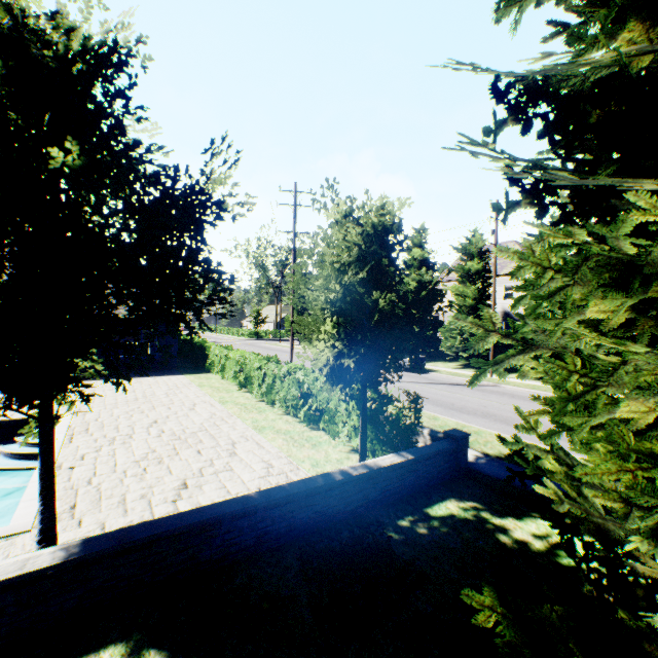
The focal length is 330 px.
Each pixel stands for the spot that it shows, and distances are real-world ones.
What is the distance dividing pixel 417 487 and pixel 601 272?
6010 mm

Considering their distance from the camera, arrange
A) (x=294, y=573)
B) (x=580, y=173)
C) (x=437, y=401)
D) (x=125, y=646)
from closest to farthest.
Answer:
(x=580, y=173) < (x=125, y=646) < (x=294, y=573) < (x=437, y=401)

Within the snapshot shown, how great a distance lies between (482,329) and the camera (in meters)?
2.96

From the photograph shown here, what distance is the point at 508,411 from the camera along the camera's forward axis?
534 inches

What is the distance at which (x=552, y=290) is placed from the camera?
2502 mm

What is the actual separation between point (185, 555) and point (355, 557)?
7.64ft

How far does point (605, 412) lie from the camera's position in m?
2.07

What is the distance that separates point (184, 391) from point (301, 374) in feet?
26.1

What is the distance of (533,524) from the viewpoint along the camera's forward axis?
19.1 ft

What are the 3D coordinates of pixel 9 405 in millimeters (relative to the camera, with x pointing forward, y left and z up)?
(3953, 3836, -920)

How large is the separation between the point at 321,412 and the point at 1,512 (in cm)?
869

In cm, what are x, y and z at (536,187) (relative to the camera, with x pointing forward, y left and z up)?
(269, -169, 116)

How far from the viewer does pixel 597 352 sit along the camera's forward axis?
2.69 m

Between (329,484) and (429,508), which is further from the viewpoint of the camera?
(429,508)

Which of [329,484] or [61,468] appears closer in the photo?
[329,484]

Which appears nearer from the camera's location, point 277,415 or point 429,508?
point 429,508

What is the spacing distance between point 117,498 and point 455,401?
13307 mm

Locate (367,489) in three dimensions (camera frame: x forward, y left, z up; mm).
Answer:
(6094, -714, -2980)

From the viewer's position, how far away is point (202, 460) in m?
8.12

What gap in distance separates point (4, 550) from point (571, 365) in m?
7.56

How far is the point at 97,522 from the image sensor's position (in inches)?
218

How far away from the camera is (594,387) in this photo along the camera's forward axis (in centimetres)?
237

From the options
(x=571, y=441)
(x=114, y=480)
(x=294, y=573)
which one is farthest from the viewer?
(x=114, y=480)
